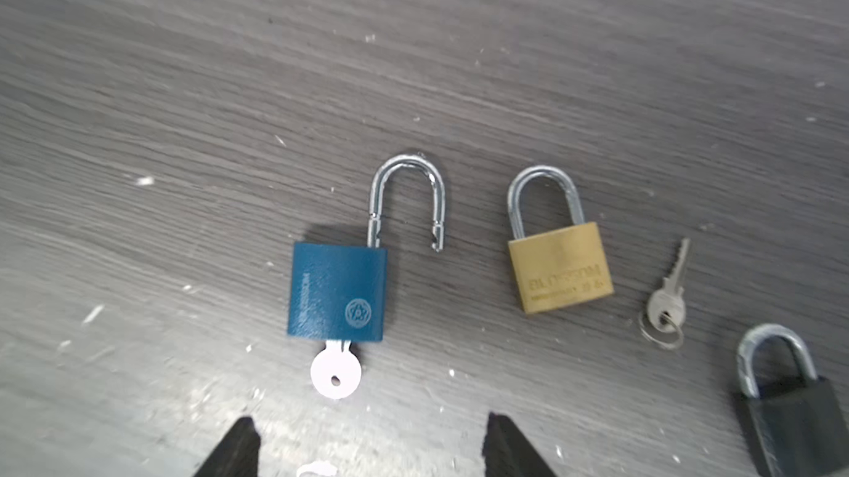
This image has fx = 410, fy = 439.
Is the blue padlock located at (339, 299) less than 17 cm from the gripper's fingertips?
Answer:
yes
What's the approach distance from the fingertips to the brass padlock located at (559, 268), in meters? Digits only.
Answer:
0.069
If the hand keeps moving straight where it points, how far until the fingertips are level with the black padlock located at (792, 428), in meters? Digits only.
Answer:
0.036
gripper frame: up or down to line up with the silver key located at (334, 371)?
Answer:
down
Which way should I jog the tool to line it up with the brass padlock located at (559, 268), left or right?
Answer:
right
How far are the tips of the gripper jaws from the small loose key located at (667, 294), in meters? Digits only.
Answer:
0.138
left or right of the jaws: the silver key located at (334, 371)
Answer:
left
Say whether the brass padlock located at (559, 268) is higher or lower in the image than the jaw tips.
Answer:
higher
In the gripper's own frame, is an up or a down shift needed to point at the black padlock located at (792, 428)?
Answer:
down
